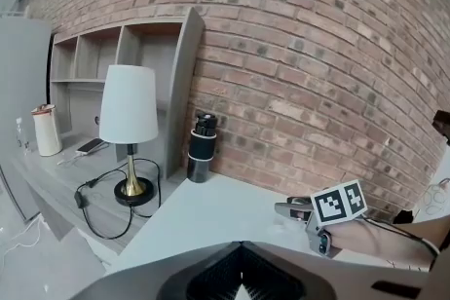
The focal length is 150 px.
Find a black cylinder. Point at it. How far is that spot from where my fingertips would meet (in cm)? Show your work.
Where the fingertips would meet: pixel (249, 240), depth ≈ 11.0 cm
Black cylinder: pixel (204, 133), depth ≈ 46.5 cm
Ahead = object depth - fingertip depth = 46.5 - 11.0 = 35.5 cm
Right of the fingertips ≈ -12.4 cm
Down from the fingertips ≈ -17.9 cm
Total distance = √(ahead² + right² + down²) = √(35.5² + (-12.4)² + (-17.9)²) = 41.6 cm
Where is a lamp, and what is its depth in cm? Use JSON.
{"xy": [130, 107], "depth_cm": 26.7}
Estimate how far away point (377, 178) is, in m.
0.556
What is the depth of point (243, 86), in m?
0.489
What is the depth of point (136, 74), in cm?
24.8
